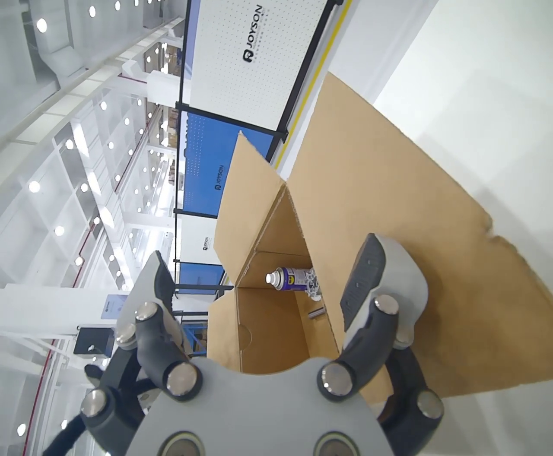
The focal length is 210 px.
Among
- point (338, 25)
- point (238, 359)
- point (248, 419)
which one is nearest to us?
point (248, 419)

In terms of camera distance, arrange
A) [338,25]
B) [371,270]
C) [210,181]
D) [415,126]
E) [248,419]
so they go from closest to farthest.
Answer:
[248,419] < [371,270] < [415,126] < [338,25] < [210,181]

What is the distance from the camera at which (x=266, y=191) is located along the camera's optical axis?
30.3 cm

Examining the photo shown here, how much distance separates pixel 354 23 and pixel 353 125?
199.1cm

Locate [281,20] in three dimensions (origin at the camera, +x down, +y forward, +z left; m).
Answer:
(-1.688, 1.550, -0.082)

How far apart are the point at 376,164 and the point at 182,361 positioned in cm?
13.8

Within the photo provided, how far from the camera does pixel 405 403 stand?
0.064 meters

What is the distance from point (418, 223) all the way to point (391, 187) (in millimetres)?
27

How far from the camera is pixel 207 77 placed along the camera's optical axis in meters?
1.641

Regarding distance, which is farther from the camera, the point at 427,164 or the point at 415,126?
the point at 415,126

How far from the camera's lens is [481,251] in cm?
7.8

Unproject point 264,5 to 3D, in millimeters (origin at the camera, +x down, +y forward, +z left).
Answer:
(-1736, 1467, 55)

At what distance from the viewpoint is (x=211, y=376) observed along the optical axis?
0.188 ft

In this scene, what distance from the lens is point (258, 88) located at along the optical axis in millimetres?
1746

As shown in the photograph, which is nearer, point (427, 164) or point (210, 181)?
point (427, 164)

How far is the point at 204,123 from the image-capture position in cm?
190.1

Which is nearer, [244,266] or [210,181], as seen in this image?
[244,266]

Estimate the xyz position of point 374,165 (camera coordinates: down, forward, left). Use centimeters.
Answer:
(-3.9, 12.7, -6.4)

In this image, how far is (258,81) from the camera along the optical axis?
171.3 centimetres

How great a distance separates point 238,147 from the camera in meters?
0.331

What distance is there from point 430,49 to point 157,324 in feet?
1.348

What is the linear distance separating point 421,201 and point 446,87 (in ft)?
0.814

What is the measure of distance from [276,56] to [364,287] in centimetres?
213.5
